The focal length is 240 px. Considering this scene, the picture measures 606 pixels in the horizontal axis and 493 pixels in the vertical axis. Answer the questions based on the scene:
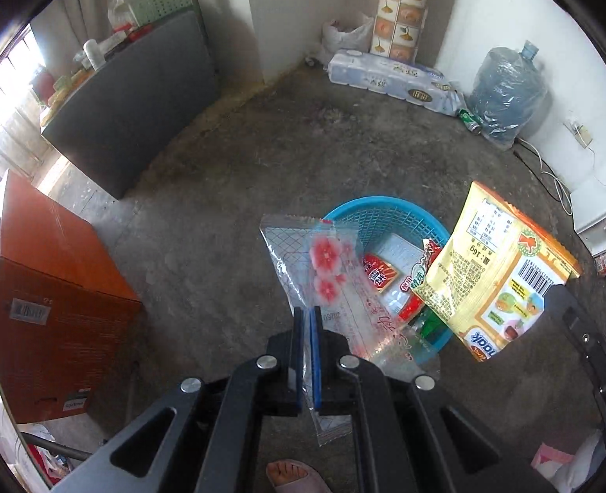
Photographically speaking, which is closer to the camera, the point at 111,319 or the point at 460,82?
the point at 111,319

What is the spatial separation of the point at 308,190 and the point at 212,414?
574 millimetres

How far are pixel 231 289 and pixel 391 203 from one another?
382 millimetres

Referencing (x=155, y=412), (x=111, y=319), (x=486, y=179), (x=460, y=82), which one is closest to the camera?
(x=155, y=412)

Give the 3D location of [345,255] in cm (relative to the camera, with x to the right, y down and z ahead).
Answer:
(2.8, 0.6, 16.0)

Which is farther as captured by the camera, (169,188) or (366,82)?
(366,82)

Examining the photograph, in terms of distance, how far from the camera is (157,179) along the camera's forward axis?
2.099 feet

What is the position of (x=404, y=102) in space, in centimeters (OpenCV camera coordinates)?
(37.6, -54.3, 72.3)

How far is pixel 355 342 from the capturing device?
5.16 inches

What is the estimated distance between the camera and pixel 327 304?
5.41 inches

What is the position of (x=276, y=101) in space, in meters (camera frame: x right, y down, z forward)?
(-0.093, -0.505, 0.726)

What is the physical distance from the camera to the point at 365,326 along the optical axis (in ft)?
0.46

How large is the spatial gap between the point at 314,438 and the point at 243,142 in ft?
2.65

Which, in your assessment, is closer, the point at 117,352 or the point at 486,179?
the point at 117,352

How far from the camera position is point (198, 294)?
0.52 metres

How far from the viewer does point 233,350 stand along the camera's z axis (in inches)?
18.77

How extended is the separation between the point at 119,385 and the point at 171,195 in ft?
1.88

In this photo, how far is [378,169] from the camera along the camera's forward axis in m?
0.61

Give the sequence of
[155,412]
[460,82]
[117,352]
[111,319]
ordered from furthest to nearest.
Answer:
[460,82] → [117,352] → [111,319] → [155,412]

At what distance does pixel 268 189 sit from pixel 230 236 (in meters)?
0.15

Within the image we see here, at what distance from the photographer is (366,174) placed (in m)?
0.61

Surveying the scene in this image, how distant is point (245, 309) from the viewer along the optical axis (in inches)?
19.92

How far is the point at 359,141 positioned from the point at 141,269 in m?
0.71
